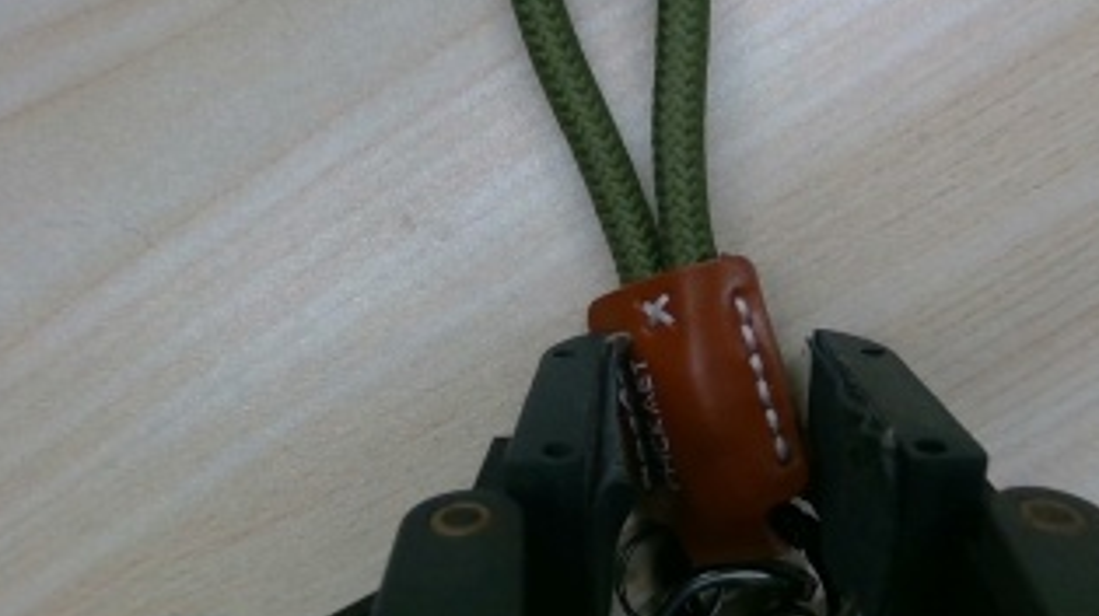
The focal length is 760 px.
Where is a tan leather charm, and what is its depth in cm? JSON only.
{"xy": [708, 400], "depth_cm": 8.6}
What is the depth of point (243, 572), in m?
0.11
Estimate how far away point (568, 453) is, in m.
0.07
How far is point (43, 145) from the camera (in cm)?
10.9
